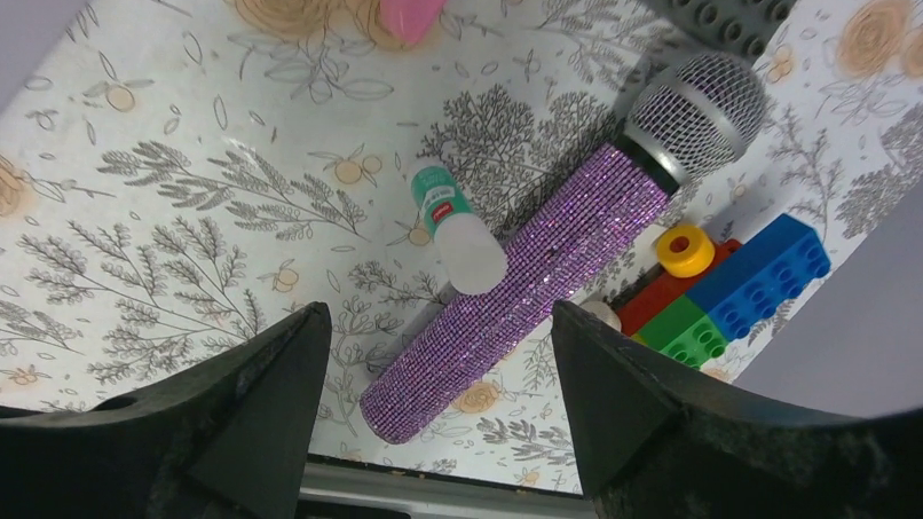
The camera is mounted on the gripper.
**Question:** From fingertips to the pink microphone-shaped toy at (699, 109), what's the distance? A rough figure will do.
**Answer:** 13 cm

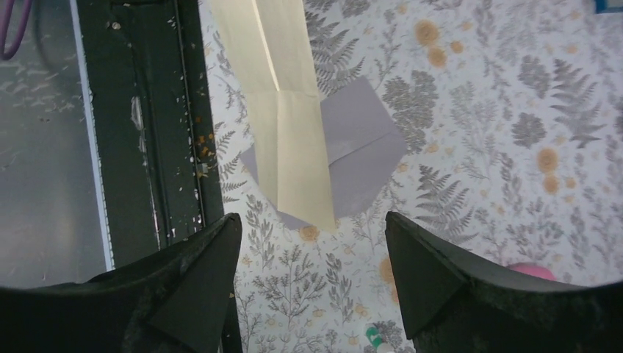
**Question:** From fingertips to the envelope at (366, 145), what's the distance? A rough figure will do.
**Answer:** 34 cm

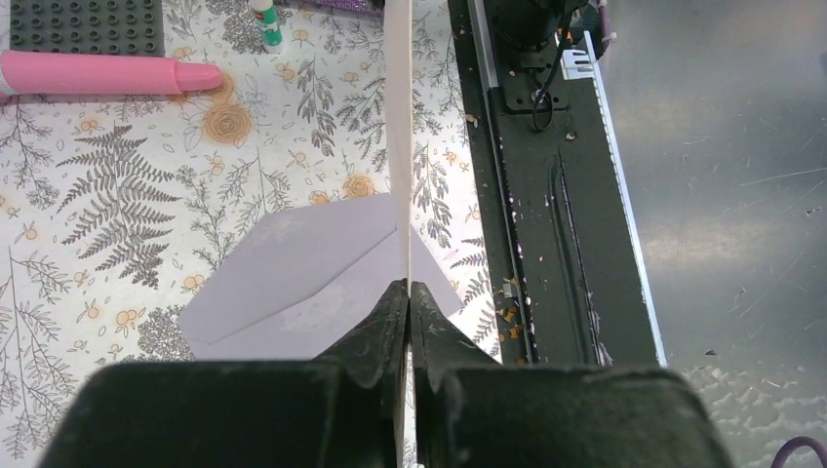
**Question:** From fingertips to the grey envelope, what's the distance? A rough figure will do.
**Answer:** 25 cm

